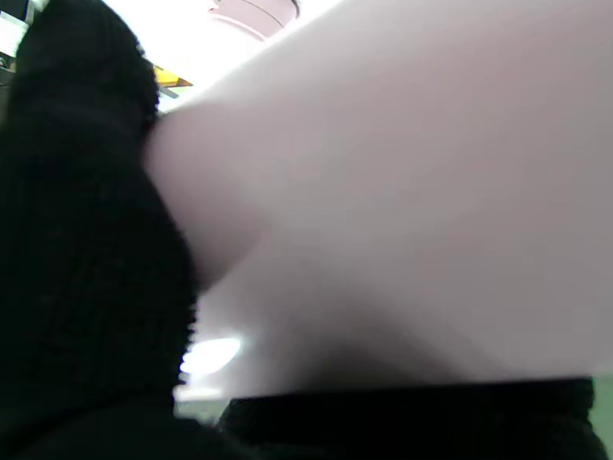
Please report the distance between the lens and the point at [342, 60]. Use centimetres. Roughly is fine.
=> 6 centimetres
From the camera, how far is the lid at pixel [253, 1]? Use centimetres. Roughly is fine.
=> 32 centimetres
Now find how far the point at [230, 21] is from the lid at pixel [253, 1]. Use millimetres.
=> 22 millimetres
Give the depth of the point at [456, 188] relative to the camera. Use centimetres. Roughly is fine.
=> 6 centimetres
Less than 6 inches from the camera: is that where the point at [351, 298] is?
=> yes
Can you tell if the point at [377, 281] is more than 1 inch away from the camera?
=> yes
